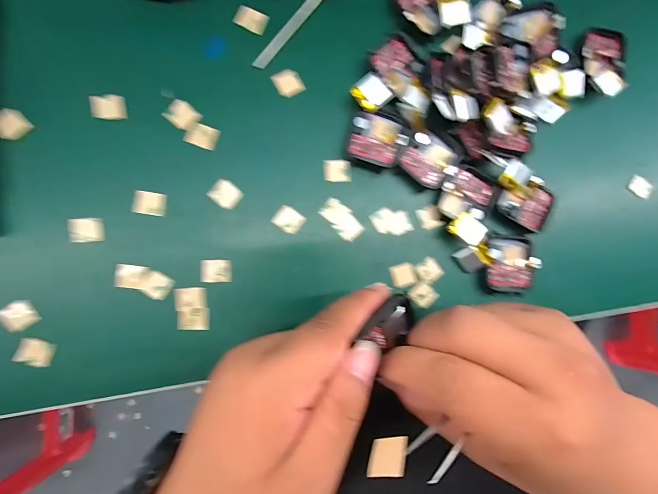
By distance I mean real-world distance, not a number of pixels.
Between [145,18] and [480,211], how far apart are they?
0.898ft

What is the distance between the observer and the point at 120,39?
0.734 feet

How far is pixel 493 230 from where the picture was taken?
0.829 ft

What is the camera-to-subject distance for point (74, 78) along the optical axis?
0.722 feet

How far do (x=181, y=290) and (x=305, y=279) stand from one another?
0.085 m

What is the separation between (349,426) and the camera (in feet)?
0.470

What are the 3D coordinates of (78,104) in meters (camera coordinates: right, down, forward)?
(-0.167, -0.095, 0.219)

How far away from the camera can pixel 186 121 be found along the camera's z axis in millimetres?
228

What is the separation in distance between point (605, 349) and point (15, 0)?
4.944 ft

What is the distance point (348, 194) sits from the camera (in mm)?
243

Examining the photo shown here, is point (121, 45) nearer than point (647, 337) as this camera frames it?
Yes

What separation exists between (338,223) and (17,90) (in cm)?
22.9

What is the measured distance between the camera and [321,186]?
242 millimetres

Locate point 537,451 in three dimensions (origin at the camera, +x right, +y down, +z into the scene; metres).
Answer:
(0.079, 0.077, 0.124)

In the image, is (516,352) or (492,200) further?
(492,200)

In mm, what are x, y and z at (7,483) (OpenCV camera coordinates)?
(-620, 455, 632)

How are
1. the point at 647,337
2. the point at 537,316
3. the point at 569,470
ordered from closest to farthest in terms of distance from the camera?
the point at 569,470 → the point at 537,316 → the point at 647,337

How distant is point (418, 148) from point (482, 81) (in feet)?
0.193

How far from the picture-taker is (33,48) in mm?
218

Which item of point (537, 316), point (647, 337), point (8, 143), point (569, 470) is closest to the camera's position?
point (569, 470)

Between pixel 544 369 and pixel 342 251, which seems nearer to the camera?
pixel 544 369

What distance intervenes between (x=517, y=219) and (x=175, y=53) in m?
0.278

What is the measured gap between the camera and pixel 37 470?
2.261ft
